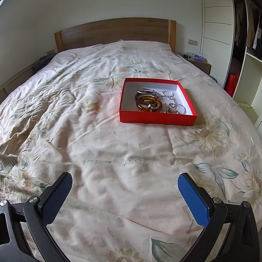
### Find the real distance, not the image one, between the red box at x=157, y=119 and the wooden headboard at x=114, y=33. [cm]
180.3 cm

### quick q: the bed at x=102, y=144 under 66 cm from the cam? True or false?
True

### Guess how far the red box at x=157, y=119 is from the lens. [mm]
309 mm

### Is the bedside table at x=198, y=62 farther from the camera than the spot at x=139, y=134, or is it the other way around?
The bedside table at x=198, y=62

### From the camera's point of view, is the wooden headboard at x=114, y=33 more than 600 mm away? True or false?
True

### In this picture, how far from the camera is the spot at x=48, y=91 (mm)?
482 mm

